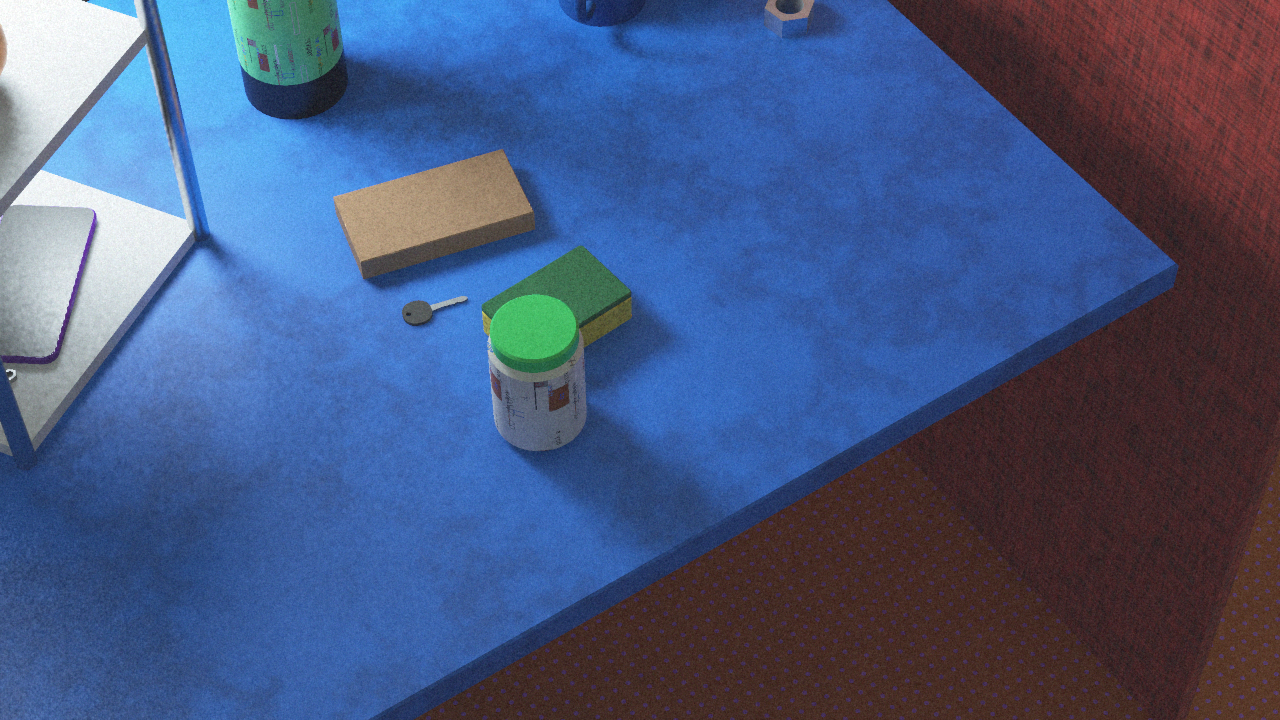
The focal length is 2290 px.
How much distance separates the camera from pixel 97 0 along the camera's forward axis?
2027mm

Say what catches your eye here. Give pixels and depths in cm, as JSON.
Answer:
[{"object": "key", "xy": [425, 310], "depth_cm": 179.4}, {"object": "jar", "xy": [537, 373], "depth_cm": 163.8}]

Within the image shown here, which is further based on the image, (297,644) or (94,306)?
(94,306)

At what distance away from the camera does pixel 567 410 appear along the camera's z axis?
66.05 inches

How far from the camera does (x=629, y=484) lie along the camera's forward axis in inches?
66.55

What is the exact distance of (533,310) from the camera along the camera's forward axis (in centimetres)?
165.5

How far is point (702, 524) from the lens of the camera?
166.7 cm

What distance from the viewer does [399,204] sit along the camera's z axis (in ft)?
6.036

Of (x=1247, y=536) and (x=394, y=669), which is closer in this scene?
(x=394, y=669)

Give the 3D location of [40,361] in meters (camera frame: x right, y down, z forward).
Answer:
(-0.456, 0.001, 1.746)

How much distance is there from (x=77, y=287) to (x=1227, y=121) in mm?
987

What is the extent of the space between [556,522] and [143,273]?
404 millimetres

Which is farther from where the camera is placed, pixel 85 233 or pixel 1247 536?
pixel 1247 536

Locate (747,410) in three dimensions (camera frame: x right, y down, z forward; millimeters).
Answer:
(81, 38, 1733)

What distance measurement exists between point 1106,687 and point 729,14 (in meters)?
1.034

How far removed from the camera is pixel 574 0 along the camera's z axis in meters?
1.934

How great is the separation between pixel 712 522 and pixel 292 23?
544 mm

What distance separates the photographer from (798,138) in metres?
1.912
